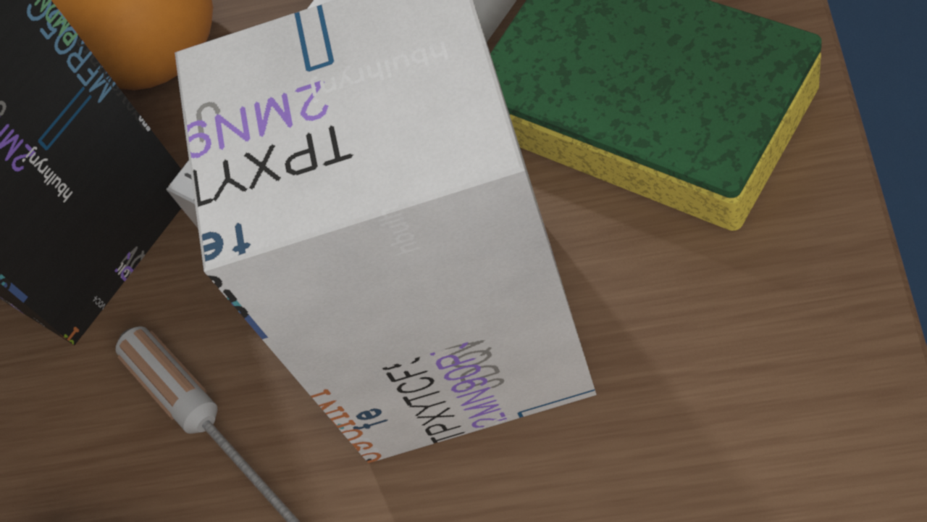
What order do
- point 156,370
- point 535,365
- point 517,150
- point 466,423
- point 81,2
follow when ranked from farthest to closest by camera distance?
point 81,2
point 156,370
point 466,423
point 535,365
point 517,150

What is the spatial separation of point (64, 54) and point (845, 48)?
3.229 ft

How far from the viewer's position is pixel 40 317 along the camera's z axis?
0.406 meters

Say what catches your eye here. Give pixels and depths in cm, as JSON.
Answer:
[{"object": "sponge", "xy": [659, 96], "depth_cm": 39.1}]

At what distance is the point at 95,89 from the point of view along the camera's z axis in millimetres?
385

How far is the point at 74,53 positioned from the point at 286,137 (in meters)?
0.123

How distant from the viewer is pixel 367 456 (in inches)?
14.84

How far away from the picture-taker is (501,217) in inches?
10.96

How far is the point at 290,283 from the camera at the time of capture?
0.927 ft

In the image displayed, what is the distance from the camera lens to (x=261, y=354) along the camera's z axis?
1.341 feet

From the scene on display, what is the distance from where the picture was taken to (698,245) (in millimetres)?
393

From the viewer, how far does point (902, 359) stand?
36.2 cm

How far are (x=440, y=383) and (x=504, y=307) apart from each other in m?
0.041

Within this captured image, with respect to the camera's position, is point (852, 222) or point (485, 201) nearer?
point (485, 201)

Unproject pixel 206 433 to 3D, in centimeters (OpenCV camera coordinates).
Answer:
(-8.4, 5.6, 39.9)

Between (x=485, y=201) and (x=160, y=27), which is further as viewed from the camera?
(x=160, y=27)

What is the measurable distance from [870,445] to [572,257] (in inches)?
4.29

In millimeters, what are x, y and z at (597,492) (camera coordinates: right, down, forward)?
(40, 68, 362)
